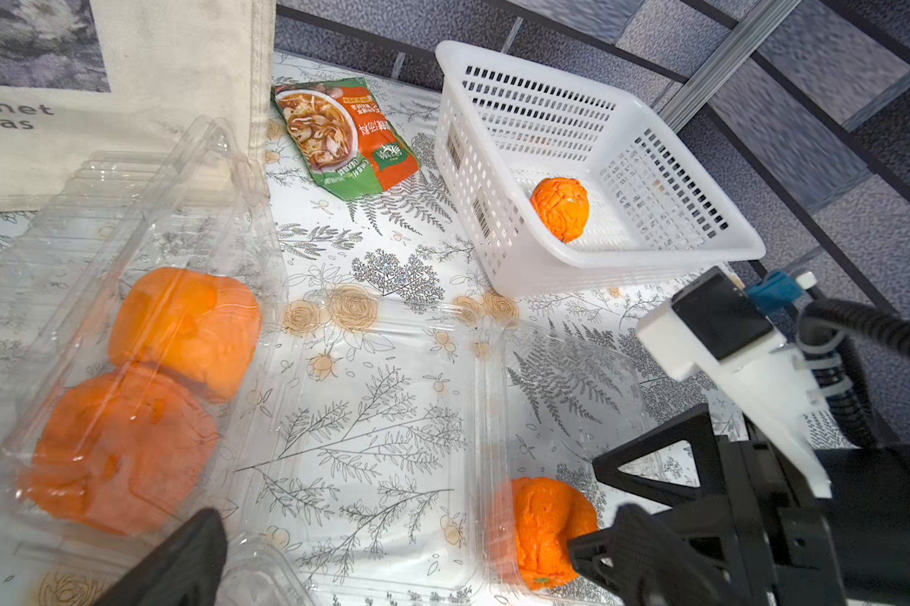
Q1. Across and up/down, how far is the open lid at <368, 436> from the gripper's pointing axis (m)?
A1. 0.030 m left; 0.109 m down

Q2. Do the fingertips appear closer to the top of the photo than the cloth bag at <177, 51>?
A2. no

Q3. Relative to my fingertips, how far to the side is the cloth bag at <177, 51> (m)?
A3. 0.141 m left

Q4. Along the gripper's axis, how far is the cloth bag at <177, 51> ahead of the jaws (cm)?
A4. 21.2 cm

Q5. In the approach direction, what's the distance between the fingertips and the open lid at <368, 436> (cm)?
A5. 13.5 cm

